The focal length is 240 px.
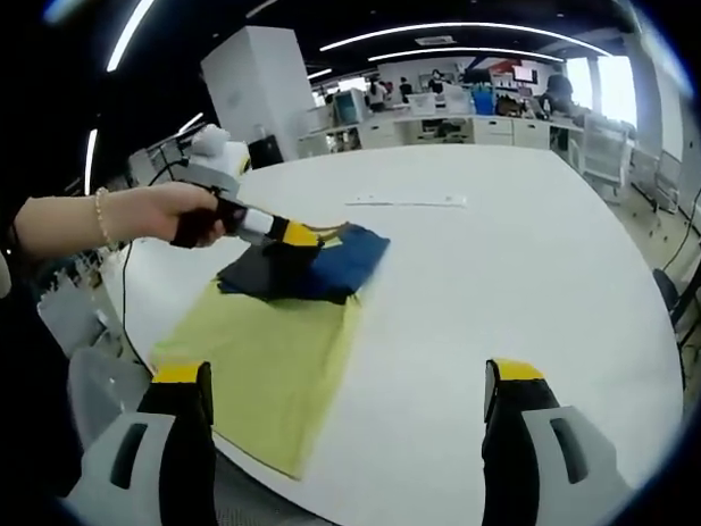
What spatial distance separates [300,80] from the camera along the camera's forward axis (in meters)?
2.643

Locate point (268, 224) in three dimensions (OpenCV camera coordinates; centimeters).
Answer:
(-9.1, -4.3, 25.5)

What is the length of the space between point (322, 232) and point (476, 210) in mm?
334

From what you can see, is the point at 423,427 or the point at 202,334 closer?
the point at 423,427

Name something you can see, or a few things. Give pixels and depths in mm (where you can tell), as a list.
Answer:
- chair [608,145]
- thin white strip [403,200]: 551 mm
- yellow template [273,356]: 290 mm
- garment [330,270]: 393 mm

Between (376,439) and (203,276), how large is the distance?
20.12 inches

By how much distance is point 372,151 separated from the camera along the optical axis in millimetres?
1025

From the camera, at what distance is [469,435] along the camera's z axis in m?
0.160

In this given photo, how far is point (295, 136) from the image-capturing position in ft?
9.115

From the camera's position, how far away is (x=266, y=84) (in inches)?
86.33

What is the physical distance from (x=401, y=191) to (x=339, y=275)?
339 millimetres

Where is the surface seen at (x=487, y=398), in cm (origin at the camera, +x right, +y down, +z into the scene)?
(6.0, 5.9, 8.1)

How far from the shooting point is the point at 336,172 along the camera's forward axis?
863mm

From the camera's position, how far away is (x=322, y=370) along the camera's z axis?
0.259 m

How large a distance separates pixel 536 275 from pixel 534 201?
0.860 feet

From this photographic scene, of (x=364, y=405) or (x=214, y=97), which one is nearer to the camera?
(x=364, y=405)

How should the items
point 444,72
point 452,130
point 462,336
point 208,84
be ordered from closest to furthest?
1. point 462,336
2. point 208,84
3. point 452,130
4. point 444,72

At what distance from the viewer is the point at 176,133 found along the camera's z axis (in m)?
4.199
